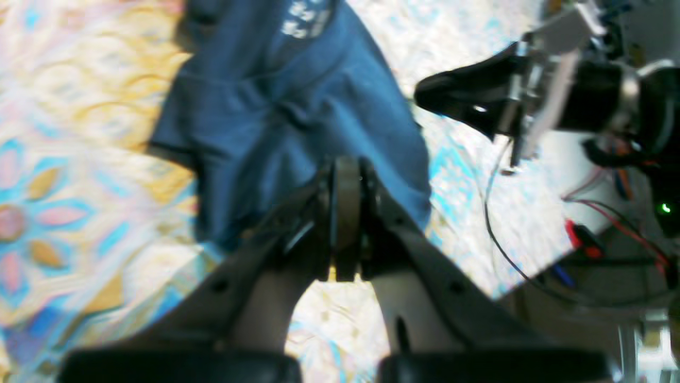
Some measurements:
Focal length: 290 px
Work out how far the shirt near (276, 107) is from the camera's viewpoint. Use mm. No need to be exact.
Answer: 216 mm.
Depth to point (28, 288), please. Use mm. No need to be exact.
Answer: 124 mm.
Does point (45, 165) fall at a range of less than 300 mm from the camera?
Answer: Yep.
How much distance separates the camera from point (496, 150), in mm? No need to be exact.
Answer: 449 mm.
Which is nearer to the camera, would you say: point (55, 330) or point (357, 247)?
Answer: Point (357, 247).
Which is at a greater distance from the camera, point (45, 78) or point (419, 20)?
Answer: Point (419, 20).
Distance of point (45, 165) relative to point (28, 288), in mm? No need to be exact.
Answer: 56 mm.
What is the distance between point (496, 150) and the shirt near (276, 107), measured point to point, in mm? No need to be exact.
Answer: 369 mm.
